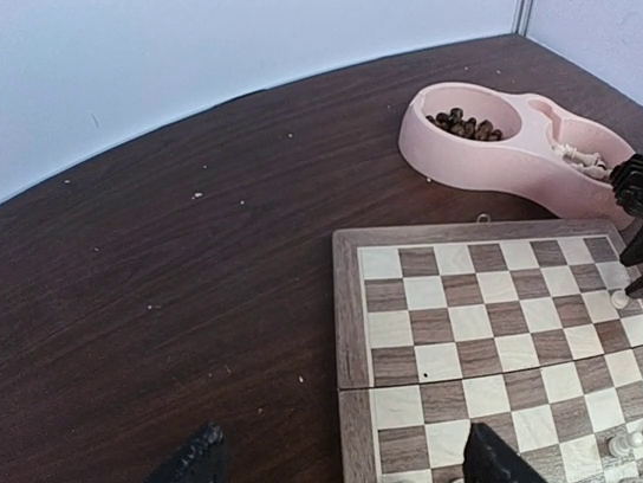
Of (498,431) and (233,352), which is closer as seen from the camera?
(498,431)

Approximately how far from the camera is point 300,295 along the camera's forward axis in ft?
1.093

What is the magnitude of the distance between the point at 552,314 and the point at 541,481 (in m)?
0.255

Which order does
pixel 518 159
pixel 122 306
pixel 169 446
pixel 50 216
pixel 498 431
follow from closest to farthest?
pixel 498 431
pixel 169 446
pixel 122 306
pixel 518 159
pixel 50 216

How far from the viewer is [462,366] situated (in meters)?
0.257

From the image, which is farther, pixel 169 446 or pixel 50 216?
pixel 50 216

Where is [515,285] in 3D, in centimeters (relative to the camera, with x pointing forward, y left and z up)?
(29.5, -15.8, -3.6)

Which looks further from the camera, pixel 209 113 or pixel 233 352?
pixel 209 113

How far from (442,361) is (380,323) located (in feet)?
0.175

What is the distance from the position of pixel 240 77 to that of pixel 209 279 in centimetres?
35.5

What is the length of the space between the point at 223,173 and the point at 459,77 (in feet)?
1.318

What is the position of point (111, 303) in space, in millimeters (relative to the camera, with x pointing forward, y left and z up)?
(336, 197, -58)

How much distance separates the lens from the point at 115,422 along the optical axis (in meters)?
0.264

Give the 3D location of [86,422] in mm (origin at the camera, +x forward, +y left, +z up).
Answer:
(263, 192, -145)

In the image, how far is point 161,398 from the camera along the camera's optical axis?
0.278m

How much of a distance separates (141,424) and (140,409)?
0.013 meters

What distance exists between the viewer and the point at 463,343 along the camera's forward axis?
267mm

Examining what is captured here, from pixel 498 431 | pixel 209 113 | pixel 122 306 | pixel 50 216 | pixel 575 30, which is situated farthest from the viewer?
pixel 575 30

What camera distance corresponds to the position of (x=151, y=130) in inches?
20.55

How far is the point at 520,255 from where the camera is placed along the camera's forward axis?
31.5 cm

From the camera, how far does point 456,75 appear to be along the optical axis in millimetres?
579

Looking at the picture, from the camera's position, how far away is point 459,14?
0.665 m

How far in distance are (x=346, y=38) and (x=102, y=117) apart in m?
0.404
